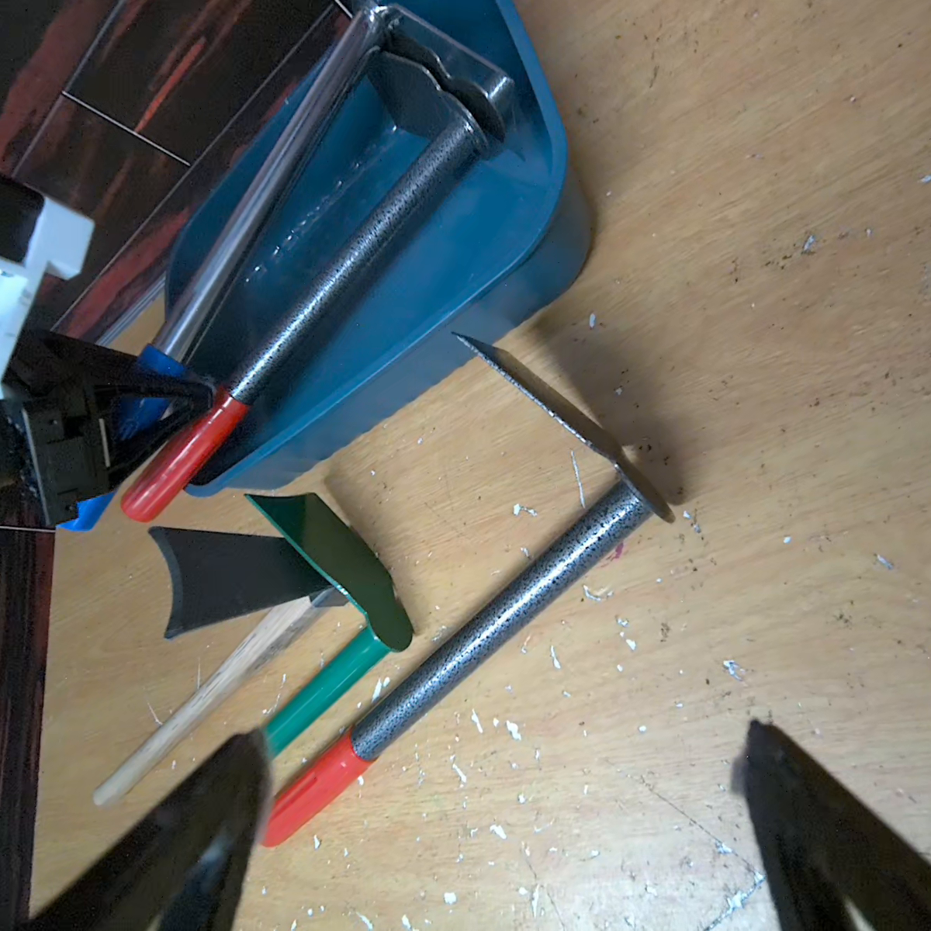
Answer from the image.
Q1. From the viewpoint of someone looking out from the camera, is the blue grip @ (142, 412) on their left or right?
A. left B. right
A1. A

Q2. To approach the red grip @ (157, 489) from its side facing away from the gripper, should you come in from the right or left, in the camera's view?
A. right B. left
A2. B

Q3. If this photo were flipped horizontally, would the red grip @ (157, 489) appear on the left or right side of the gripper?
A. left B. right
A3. B

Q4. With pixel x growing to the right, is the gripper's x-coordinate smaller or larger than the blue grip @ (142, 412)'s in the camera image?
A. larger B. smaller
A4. A

